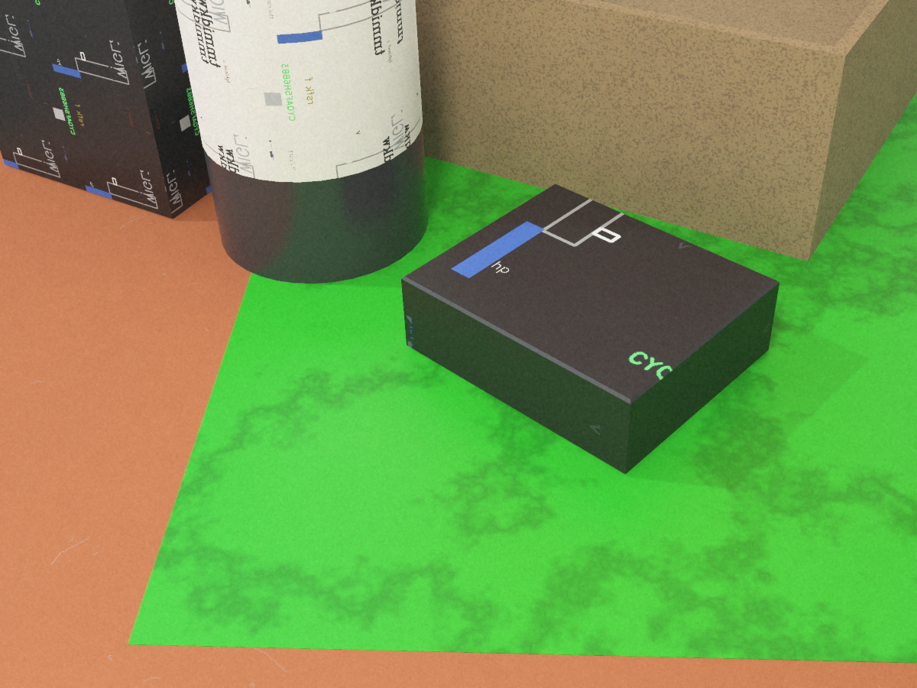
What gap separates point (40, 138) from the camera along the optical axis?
0.45 meters

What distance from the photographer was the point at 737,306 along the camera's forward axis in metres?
0.34

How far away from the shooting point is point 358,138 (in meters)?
0.37

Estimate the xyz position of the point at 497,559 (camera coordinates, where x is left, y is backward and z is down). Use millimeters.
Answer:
(-10, -302, 56)

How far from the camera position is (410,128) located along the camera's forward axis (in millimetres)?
389

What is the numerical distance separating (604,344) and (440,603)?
85 millimetres

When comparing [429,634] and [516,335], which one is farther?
[516,335]

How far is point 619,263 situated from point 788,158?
7.4 cm

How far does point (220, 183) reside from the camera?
0.39 meters

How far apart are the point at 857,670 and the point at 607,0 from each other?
1.269ft

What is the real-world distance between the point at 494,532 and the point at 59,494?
0.12 m

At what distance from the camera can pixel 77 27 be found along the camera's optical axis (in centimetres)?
40.2

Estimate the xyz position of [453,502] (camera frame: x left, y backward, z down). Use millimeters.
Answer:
(1, -318, 43)

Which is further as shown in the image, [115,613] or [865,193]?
[865,193]

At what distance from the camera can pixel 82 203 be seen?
0.45m

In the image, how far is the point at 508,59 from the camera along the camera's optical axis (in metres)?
0.42

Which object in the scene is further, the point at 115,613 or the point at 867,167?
the point at 867,167
